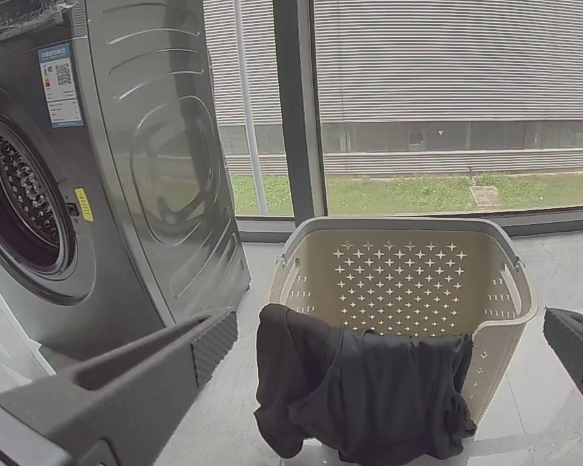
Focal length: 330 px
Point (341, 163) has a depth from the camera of 106.8 centimetres.
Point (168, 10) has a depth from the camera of 52.5 centimetres.
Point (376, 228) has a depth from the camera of 61.8 centimetres.
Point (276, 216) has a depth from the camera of 122.4 centimetres.
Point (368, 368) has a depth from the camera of 41.9 centimetres.
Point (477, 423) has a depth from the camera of 53.2 centimetres.
